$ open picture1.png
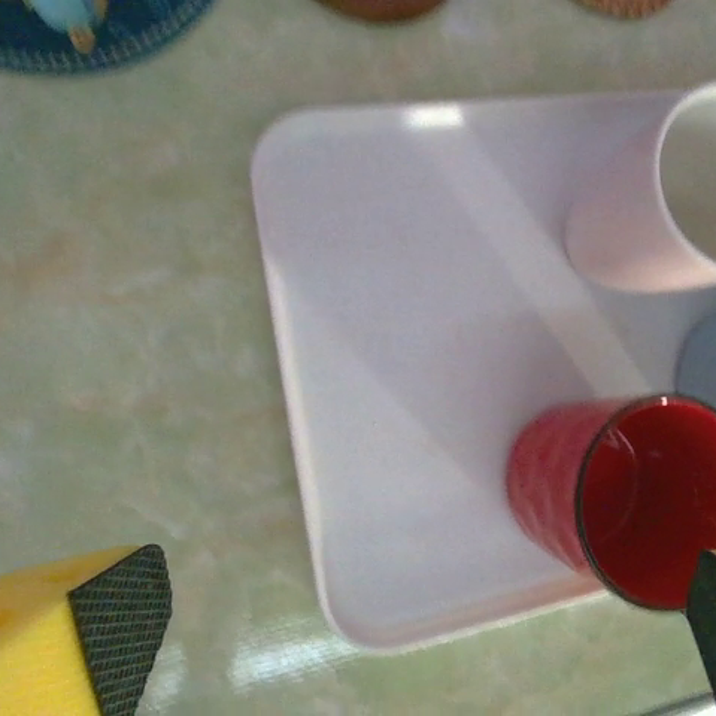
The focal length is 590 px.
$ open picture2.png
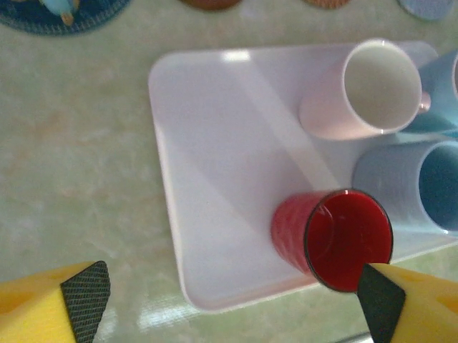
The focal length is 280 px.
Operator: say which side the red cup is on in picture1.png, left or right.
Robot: right
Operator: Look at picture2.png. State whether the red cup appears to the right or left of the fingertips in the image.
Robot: right
